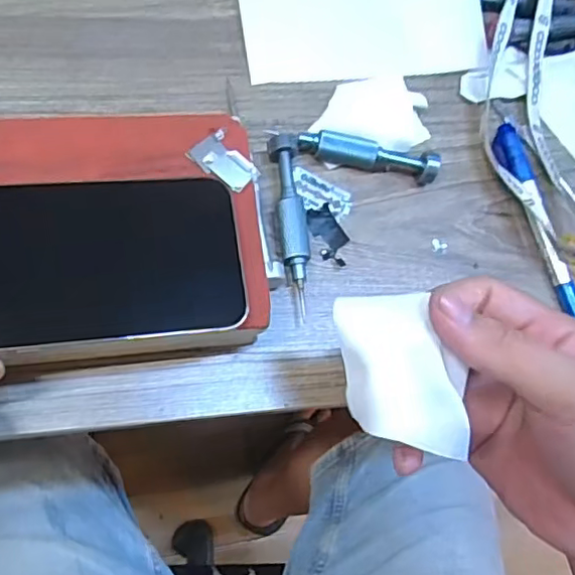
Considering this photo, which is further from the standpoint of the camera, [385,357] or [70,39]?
[70,39]

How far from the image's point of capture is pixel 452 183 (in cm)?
38.7

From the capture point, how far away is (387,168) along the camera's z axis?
37.7 centimetres

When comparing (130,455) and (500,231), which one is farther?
(130,455)

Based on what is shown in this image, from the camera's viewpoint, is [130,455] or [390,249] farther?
[130,455]

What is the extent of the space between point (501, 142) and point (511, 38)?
7.3cm

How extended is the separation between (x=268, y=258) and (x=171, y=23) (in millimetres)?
159

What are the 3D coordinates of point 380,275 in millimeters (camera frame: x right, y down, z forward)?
(51, -4, 356)

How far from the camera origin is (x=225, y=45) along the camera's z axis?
37.6 centimetres

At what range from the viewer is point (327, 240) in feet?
1.161

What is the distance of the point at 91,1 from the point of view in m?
0.364

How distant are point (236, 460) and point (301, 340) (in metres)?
0.668

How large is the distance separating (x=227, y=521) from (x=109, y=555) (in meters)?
0.546

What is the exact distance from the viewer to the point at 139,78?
359 mm

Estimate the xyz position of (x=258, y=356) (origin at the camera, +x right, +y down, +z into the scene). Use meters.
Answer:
(-0.018, 0.040, 0.322)

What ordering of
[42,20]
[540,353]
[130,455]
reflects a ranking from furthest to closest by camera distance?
1. [130,455]
2. [42,20]
3. [540,353]

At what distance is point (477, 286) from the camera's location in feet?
0.902

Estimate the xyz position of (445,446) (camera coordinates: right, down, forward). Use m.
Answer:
(0.065, 0.069, 0.255)

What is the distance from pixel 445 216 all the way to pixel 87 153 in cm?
21.1

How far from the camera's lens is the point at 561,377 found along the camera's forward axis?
0.236 metres

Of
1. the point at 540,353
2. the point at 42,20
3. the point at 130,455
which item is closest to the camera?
the point at 540,353

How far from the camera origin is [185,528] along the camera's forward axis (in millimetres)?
922

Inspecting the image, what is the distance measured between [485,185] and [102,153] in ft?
0.765
